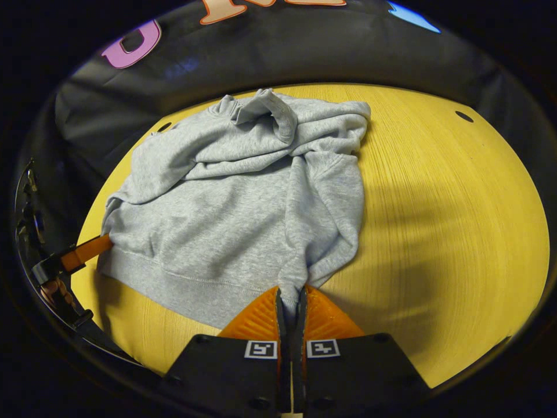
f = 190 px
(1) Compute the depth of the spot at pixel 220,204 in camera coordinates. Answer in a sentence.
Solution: Looking through the camera, the spot at pixel 220,204 is about 7.6 inches away.
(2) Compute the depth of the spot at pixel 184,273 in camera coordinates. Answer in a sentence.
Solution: Looking through the camera, the spot at pixel 184,273 is about 6.2 inches away.
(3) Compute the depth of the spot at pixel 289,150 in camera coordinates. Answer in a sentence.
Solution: Looking through the camera, the spot at pixel 289,150 is about 7.6 inches away.
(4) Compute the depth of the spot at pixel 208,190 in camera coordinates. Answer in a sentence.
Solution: Looking through the camera, the spot at pixel 208,190 is about 8.7 inches away.
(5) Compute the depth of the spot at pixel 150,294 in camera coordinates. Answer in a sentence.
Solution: Looking through the camera, the spot at pixel 150,294 is about 6.1 inches away.
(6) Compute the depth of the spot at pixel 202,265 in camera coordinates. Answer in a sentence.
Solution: Looking through the camera, the spot at pixel 202,265 is about 6.2 inches away.
